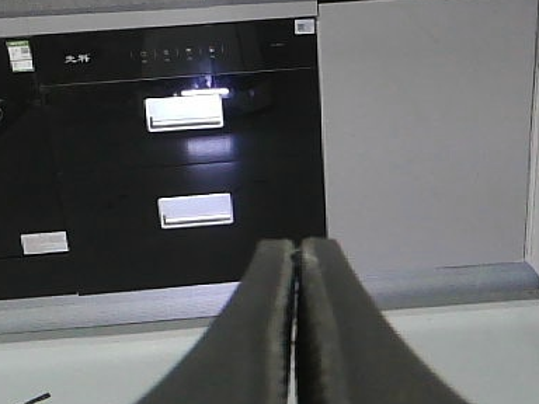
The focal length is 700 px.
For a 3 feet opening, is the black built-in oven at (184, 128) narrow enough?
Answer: Yes
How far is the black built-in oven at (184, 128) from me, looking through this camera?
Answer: 4.9 feet
